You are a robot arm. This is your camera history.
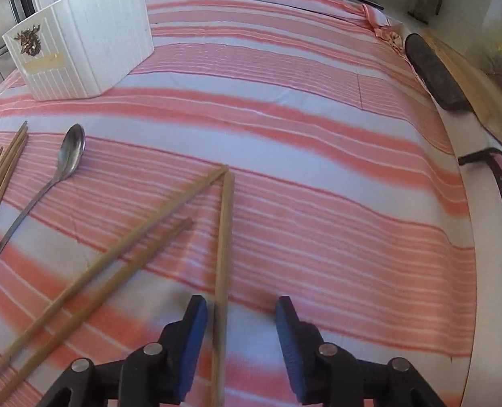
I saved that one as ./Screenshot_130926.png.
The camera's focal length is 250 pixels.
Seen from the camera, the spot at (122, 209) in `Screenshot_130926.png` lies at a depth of 14.2 centimeters.
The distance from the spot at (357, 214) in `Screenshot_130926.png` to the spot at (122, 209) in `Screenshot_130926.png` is 14.9 centimeters.
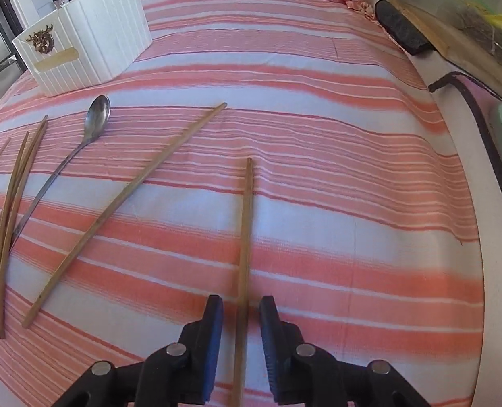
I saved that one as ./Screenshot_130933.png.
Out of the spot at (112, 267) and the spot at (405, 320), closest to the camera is the spot at (405, 320).
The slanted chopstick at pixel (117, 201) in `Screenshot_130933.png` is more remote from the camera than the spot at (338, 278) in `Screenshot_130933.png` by 2.9 centimeters.
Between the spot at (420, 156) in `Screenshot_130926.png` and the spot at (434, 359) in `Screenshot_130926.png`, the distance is 15.4 centimeters.
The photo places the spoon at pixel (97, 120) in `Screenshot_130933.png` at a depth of 17.9 centimeters.
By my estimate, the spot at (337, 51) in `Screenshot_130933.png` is 24.3 centimeters from the camera.
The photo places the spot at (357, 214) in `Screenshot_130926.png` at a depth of 14.7 centimeters.
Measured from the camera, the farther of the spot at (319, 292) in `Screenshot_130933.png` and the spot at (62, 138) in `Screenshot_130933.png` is the spot at (62, 138) in `Screenshot_130933.png`.
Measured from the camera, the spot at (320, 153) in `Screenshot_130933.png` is 16.4 centimeters away.
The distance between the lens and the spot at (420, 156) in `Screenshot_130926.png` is 17.0 centimeters.
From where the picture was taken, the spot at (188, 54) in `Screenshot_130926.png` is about 24.7 centimeters away.
